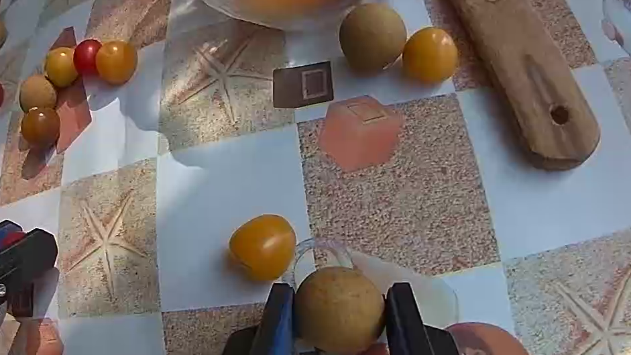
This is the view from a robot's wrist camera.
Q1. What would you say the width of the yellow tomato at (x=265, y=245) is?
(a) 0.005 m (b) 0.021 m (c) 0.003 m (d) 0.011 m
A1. (b)

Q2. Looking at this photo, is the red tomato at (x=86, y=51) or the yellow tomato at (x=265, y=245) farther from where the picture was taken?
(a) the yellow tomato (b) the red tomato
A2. (b)

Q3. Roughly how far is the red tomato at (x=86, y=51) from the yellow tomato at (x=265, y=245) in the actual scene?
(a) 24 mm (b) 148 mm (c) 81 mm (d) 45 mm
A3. (b)

